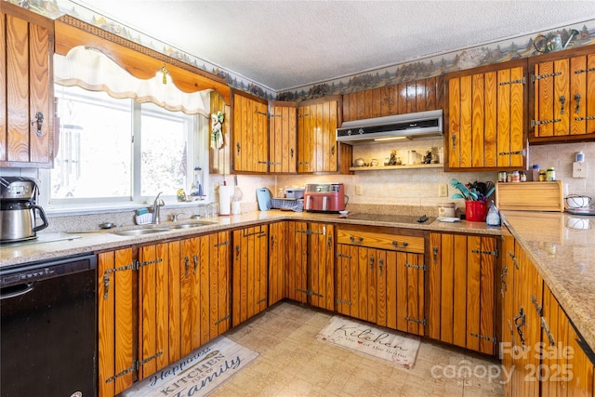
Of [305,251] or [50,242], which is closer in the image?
[50,242]

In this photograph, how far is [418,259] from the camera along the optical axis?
7.26ft

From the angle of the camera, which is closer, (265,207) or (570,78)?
(570,78)

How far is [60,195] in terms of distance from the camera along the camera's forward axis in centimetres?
197

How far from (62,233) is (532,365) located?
2.49 meters

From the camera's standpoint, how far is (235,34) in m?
2.36

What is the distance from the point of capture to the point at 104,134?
7.22 ft

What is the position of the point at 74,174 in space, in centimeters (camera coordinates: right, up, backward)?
(-162, 18, -204)

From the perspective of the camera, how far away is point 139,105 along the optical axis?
7.84 feet

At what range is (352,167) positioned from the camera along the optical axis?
3018mm

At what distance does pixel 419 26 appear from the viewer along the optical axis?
227 centimetres

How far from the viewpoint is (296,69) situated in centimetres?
306

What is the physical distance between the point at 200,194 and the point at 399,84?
7.15ft

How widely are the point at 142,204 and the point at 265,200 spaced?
1.47 meters

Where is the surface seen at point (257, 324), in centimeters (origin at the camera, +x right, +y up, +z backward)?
(-37, -114, -255)

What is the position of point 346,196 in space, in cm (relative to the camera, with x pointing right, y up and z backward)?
(56, 2, -321)

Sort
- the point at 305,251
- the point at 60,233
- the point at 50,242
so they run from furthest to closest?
the point at 305,251, the point at 60,233, the point at 50,242

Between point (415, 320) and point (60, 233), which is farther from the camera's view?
point (415, 320)

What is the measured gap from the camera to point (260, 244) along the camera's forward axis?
2.62 meters

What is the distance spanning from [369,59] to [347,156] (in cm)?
100

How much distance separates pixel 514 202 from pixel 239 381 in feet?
7.89

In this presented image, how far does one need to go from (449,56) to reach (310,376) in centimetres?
300

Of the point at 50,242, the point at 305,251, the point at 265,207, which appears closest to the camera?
the point at 50,242
